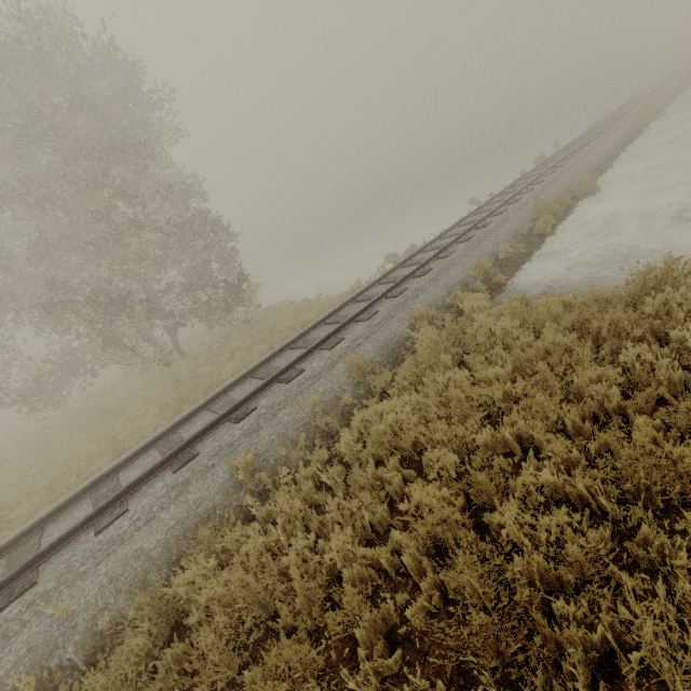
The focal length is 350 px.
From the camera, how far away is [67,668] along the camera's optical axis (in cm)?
408

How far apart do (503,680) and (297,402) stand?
5222mm

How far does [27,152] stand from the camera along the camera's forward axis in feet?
41.5

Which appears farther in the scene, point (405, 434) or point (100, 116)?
point (100, 116)

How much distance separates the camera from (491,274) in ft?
31.5

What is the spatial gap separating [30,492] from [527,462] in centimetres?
1305

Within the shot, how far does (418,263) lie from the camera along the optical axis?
12.4 metres

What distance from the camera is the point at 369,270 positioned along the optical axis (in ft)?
67.0

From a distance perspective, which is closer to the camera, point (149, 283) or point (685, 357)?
point (685, 357)

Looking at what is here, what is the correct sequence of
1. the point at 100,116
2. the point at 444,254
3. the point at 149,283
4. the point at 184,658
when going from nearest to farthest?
the point at 184,658 → the point at 444,254 → the point at 100,116 → the point at 149,283

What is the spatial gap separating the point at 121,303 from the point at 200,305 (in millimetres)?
3510

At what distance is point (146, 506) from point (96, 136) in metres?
13.0

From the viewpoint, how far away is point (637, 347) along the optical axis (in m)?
4.28

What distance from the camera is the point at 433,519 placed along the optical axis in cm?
348

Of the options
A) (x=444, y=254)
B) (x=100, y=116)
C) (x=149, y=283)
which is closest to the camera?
(x=444, y=254)

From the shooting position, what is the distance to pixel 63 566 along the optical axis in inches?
210

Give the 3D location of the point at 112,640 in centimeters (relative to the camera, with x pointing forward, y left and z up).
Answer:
(427, 288, -365)

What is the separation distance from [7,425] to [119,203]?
24.6m

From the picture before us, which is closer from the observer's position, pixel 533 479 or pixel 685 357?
pixel 533 479
